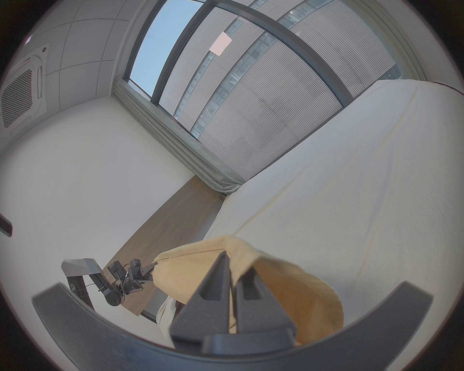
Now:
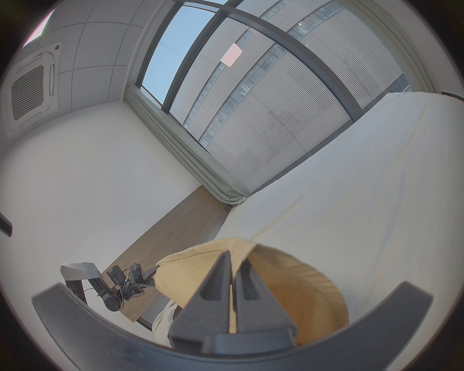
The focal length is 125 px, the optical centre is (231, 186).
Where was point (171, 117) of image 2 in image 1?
[161, 109]
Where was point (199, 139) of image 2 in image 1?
[190, 130]
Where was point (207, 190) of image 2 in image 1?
[201, 180]
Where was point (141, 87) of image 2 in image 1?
[129, 80]
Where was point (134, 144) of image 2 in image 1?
[125, 139]
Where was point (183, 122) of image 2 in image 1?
[173, 114]
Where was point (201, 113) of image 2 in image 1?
[192, 103]
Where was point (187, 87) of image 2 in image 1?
[176, 77]
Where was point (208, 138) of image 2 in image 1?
[199, 129]
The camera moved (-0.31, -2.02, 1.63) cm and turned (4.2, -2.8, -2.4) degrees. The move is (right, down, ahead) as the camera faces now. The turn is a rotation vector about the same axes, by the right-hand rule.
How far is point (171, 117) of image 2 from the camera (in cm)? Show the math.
Same point in image 1: (161, 109)
Lens distortion: too large to triangulate
Estimated depth ≈ 142.1 cm
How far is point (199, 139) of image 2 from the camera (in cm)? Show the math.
Same point in image 1: (190, 130)
Lens distortion: small
Without the rotation = (190, 130) rotated by (-4.2, 2.8, 2.4) degrees = (200, 140)
Parallax in x = 200 − 199 = 1 px, too small to triangulate
Estimated depth ≈ 143.5 cm
